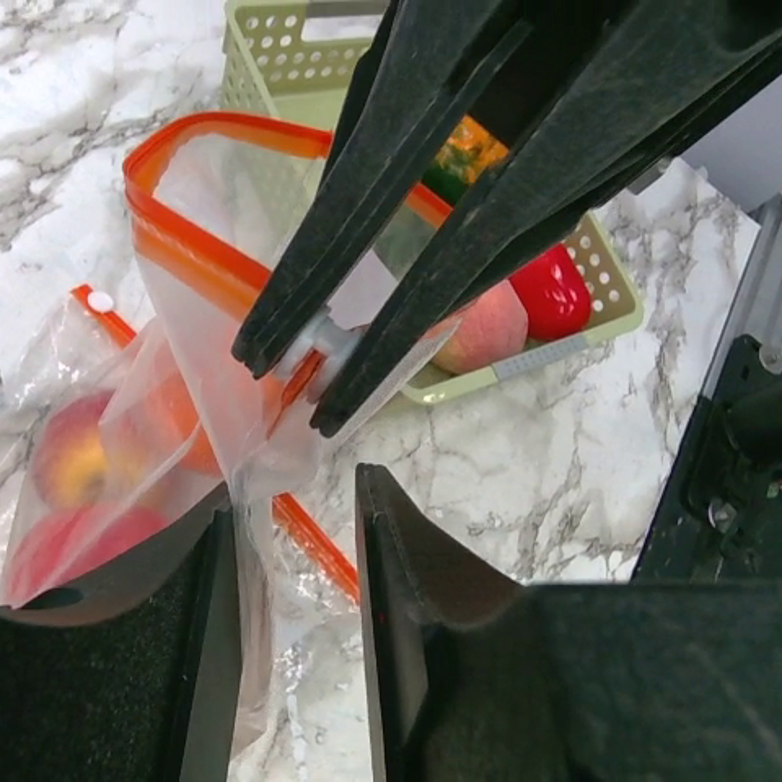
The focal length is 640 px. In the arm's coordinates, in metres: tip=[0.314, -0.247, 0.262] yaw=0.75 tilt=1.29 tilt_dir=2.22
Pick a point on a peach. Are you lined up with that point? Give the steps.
Peach: at (489, 334)
Going straight down, the gripper lands at: (189, 590)
Gap right in the picture ~ 0.171 m
Gap up in the picture ~ 0.156 m
Picture right, in the arm's axes = (cos(yaw), sin(yaw)) = (cos(0.75), sin(0.75)) = (0.732, 0.682)
Picture up, in the arm's axes = (-sin(yaw), cos(yaw)) = (-0.682, 0.732)
Move = gap right * picture right + gap up * picture up = 0.171 * (0.732, 0.682) + 0.156 * (-0.682, 0.732) = (0.019, 0.231) m
Target = tip + move = (0.314, -0.247) + (0.019, 0.231) = (0.333, -0.016) m
Distance to move = sqrt(0.019**2 + 0.231**2) = 0.232 m
Lined up (within 0.02 m)? 0.232 >= 0.02, so no
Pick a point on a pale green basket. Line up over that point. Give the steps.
Pale green basket: at (279, 74)
Going straight down, the gripper lands at: (189, 590)
Gap right in the picture ~ 0.032 m
Gap up in the picture ~ 0.370 m
Picture right, in the arm's axes = (cos(yaw), sin(yaw)) = (cos(0.75), sin(0.75)) = (0.732, 0.682)
Picture up, in the arm's axes = (-sin(yaw), cos(yaw)) = (-0.682, 0.732)
Move = gap right * picture right + gap up * picture up = 0.032 * (0.732, 0.682) + 0.370 * (-0.682, 0.732) = (-0.229, 0.293) m
Target = tip + move = (0.314, -0.247) + (-0.229, 0.293) = (0.085, 0.046) m
Distance to move = sqrt((-0.229)**2 + 0.293**2) = 0.372 m
Lined up to begin with (within 0.02 m)? 0.372 >= 0.02, so no
